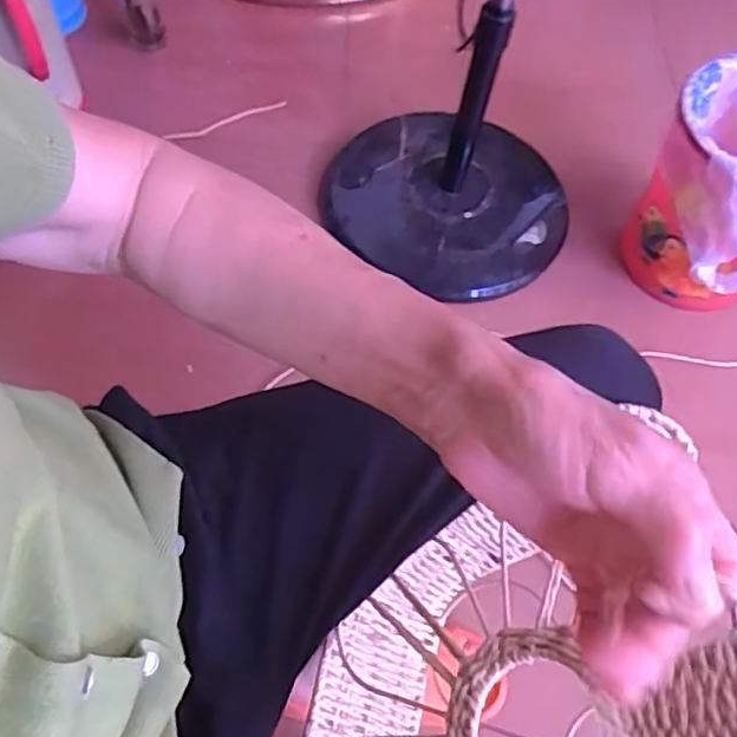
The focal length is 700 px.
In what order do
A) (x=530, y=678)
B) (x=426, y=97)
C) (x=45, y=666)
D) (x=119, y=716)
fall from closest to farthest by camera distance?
(x=45, y=666), (x=119, y=716), (x=530, y=678), (x=426, y=97)

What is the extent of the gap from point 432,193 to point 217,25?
1.829ft

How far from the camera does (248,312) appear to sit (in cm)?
33.8

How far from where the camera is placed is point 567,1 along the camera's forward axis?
1.43 metres

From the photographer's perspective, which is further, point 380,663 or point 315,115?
point 315,115

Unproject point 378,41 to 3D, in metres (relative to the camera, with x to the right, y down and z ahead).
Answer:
(0.016, -0.571, 1.238)

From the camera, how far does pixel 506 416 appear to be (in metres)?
0.27

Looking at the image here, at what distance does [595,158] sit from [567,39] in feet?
1.31

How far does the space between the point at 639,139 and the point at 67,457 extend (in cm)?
109.2

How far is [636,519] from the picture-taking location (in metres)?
0.25

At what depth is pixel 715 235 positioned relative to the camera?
886 mm

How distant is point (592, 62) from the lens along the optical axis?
1.46 metres

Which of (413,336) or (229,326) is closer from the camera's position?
(413,336)

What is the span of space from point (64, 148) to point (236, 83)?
1.00m

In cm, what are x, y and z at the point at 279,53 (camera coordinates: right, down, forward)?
(-15.9, -55.6, 124.4)

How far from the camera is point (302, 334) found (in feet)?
1.07

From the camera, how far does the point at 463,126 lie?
0.96 meters

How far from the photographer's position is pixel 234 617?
42.6 cm

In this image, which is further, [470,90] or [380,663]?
[470,90]

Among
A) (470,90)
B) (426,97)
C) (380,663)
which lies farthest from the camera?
(426,97)

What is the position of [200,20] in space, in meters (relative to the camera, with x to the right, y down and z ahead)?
(-0.307, -0.630, 1.270)

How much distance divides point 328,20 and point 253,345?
3.619 feet

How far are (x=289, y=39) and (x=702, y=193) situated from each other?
0.76 meters
